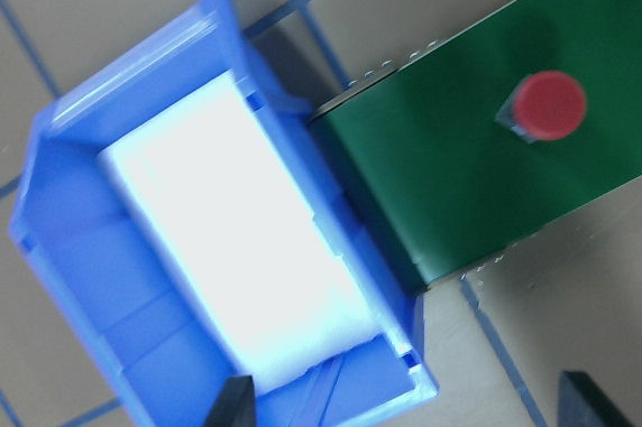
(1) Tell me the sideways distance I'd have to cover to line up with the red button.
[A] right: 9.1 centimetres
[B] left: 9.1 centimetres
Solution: [A]
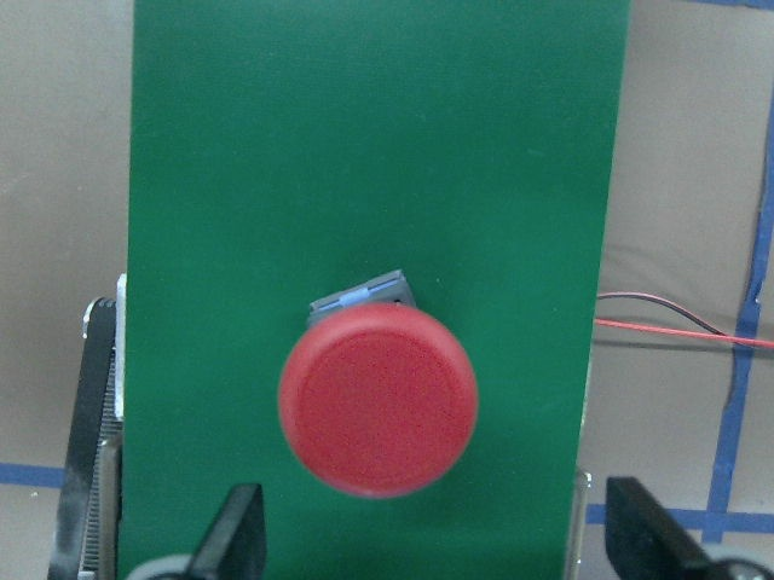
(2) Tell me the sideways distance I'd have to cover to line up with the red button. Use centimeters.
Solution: left: 1.4 centimetres
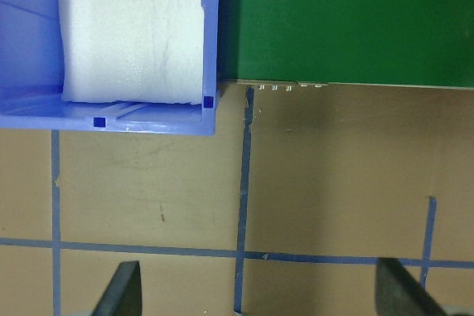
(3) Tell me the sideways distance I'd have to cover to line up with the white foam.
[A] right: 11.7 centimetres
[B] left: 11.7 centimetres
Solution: [B]
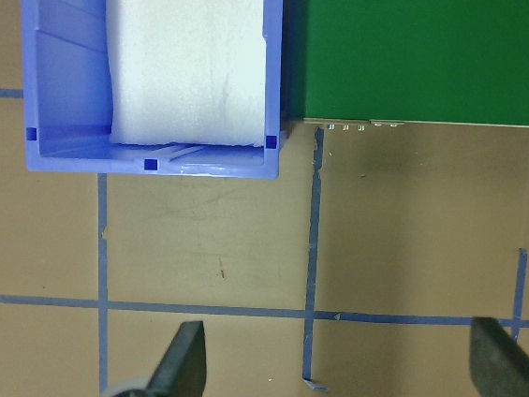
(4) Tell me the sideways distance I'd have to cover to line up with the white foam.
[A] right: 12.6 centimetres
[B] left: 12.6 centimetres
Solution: [B]
